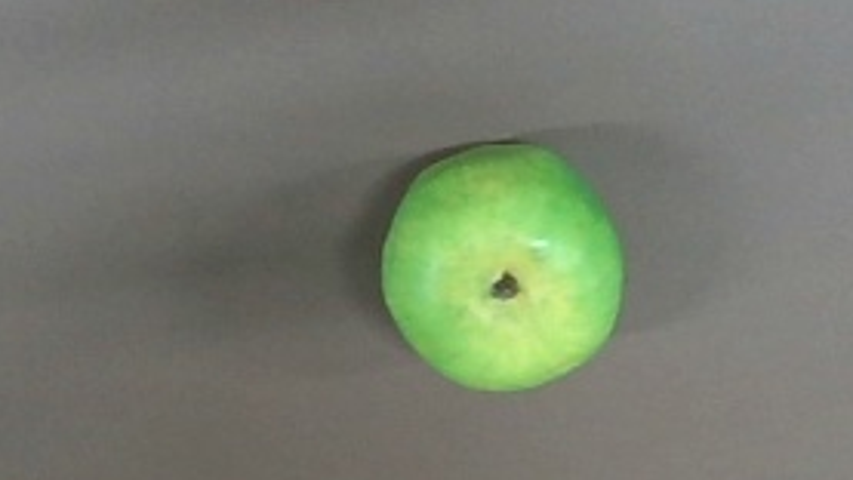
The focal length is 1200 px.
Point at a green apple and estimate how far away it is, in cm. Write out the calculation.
Pixel: (503, 250)
Opposite edges: (446, 157), (556, 377)
Apparent size = √((556 − 446)² + (377 − 157)²) = 246 px
Actual size ≈ 7.7 cm
Distance from the camera = focal length × actual size ÷ apparent size = 1200 × 7.7 ÷ 246 = 37.6 cm
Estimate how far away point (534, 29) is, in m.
0.412
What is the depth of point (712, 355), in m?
0.436
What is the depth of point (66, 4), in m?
0.422
